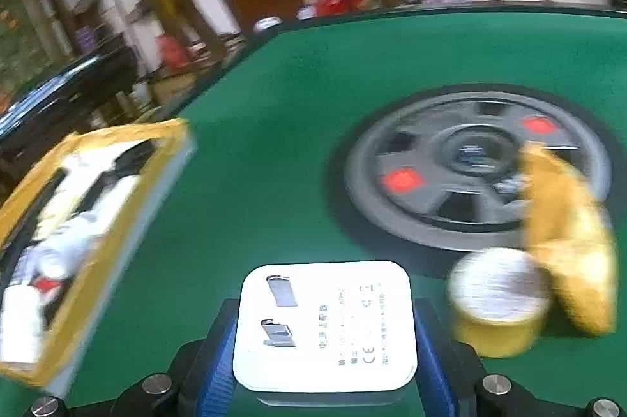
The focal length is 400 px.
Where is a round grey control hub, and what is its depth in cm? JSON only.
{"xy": [422, 175], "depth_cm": 25.6}
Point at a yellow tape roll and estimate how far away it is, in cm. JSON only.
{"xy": [502, 303], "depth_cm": 14.0}
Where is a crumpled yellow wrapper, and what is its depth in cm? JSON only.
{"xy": [575, 252], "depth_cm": 12.8}
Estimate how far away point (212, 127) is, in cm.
41.9
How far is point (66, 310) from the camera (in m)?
0.222
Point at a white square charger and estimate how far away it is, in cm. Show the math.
Location: (326, 328)
Edge pixels: (236, 333), (415, 325)
Apparent size = √((415 − 236)² + (333 − 325)²) = 179 px
Physical size ≈ 4.8 cm
Depth = focal length × physical size / apparent size = 400 × 4.8 / 179 = 10.7 cm
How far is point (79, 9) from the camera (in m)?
2.353
